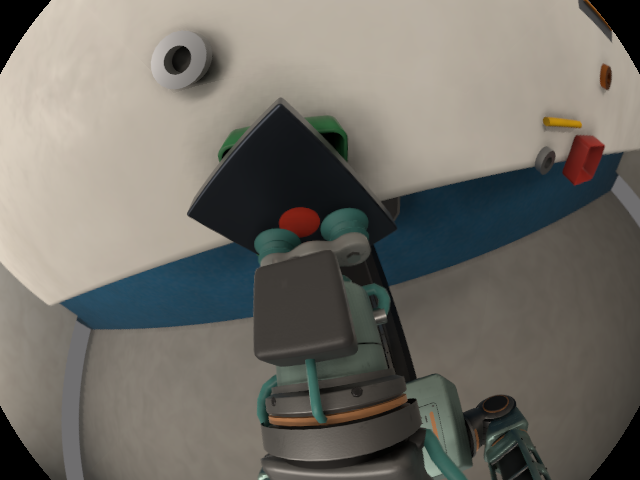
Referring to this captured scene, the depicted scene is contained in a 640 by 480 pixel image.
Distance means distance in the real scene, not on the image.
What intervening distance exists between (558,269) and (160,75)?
3172mm

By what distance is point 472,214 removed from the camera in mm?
1366

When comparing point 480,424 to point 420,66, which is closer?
point 420,66

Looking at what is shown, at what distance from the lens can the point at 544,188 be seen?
122.9cm

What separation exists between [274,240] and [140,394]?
3.441 metres

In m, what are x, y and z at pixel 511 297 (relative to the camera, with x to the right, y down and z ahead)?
(1.875, 0.563, 1.488)

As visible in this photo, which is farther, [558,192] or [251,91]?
[558,192]

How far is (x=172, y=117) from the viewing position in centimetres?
11.4

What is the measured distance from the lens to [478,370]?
1231 mm

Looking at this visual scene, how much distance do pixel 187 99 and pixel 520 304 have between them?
253.0 cm

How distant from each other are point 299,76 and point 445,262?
212.4 cm

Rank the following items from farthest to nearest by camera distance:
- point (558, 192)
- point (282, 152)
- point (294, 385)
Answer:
1. point (558, 192)
2. point (282, 152)
3. point (294, 385)

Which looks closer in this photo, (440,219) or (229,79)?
(229,79)

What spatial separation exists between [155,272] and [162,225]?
168.6 centimetres

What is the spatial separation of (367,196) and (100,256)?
357mm

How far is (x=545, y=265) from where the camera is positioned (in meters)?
1.495

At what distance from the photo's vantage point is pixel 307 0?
73 millimetres

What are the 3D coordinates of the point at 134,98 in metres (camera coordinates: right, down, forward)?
(-0.136, -0.103, 0.092)

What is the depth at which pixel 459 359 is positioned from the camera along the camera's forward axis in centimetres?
135.6

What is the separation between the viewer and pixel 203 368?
1815 mm

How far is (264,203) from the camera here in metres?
0.123

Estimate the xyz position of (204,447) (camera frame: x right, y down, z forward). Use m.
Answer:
(-1.143, 2.054, 1.215)

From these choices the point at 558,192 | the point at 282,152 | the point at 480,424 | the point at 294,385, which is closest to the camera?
the point at 294,385
